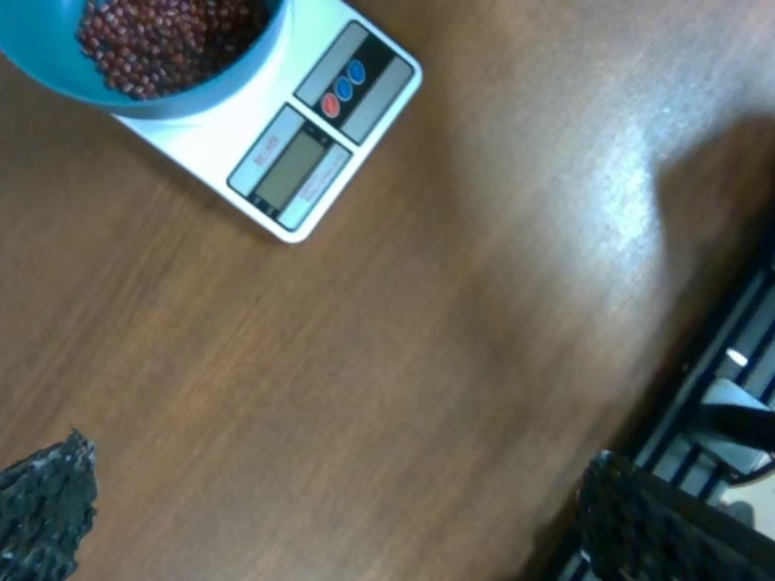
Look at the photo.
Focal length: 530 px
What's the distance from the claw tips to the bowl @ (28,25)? 315mm.
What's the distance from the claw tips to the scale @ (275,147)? 281mm.
